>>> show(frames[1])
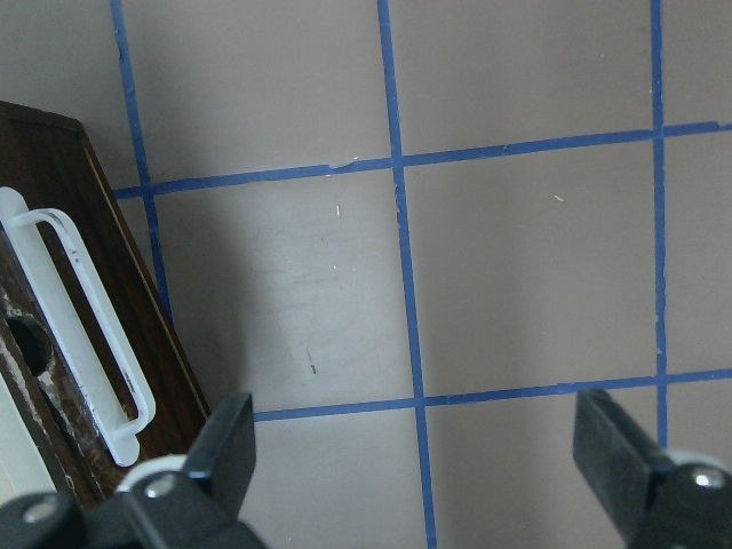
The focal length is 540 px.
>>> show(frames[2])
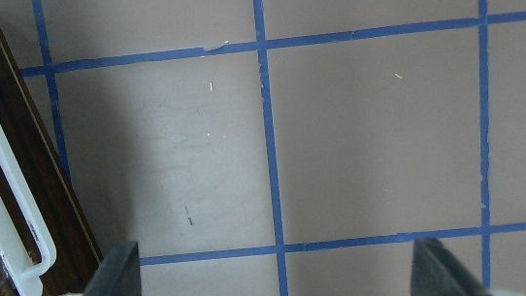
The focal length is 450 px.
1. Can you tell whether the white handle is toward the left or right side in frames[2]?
left
